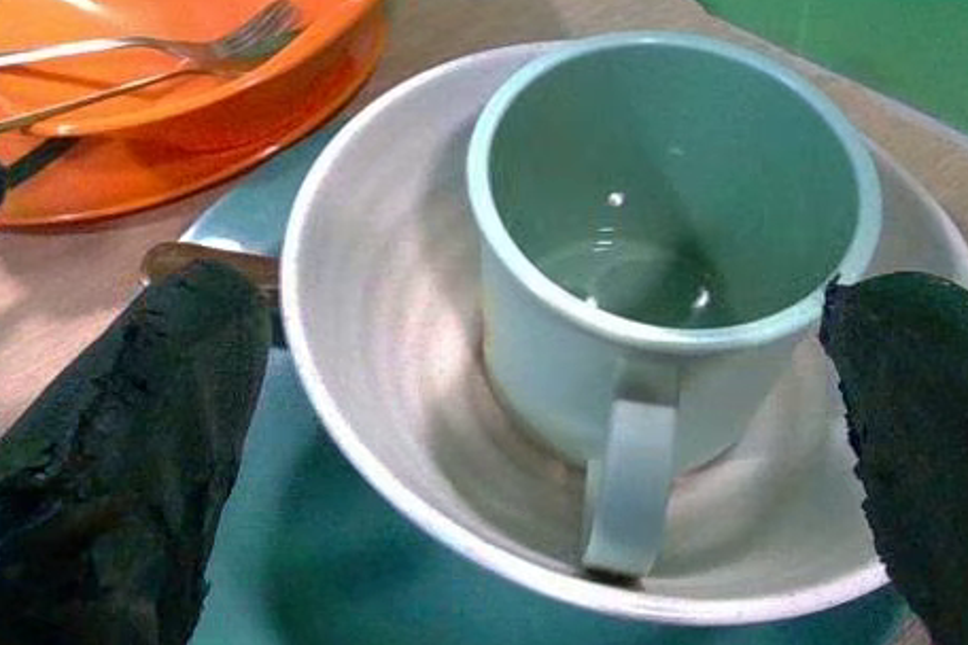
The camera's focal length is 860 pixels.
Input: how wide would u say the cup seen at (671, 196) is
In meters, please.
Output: 0.077 meters
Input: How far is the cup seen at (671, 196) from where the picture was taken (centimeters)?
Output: 22.9 centimeters
